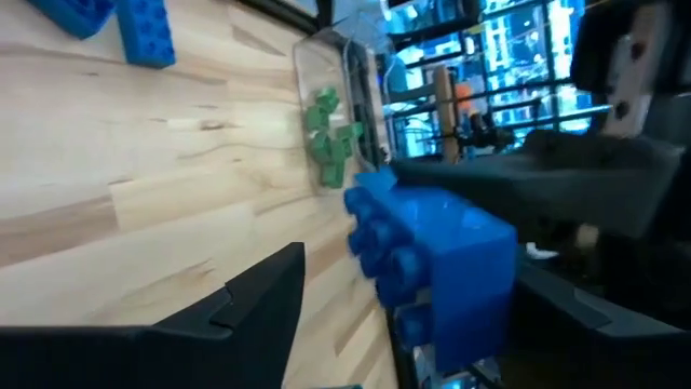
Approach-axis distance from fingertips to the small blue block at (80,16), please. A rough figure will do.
About 16cm.

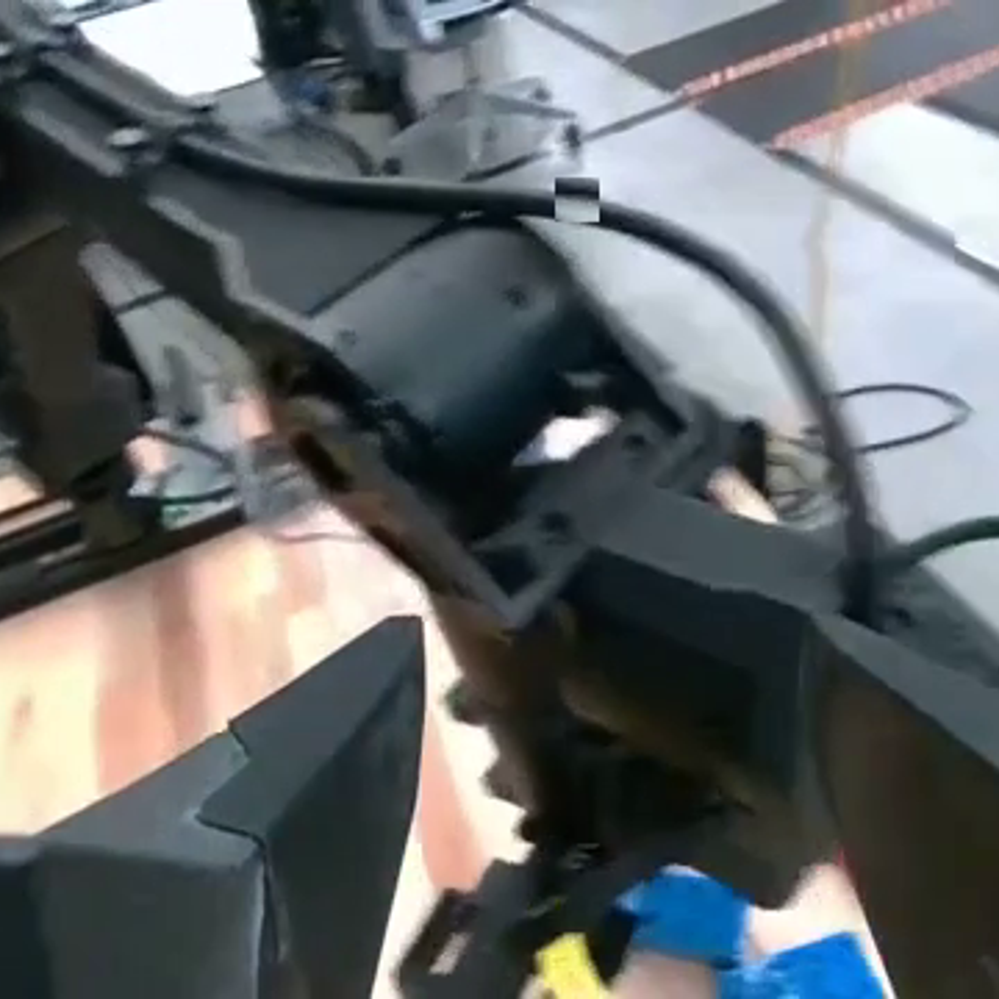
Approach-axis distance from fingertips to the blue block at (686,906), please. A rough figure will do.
About 21cm.

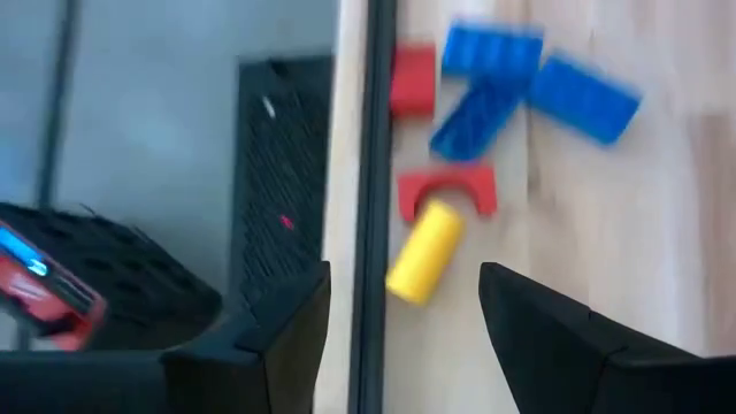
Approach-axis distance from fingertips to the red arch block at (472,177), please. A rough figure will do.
About 13cm.

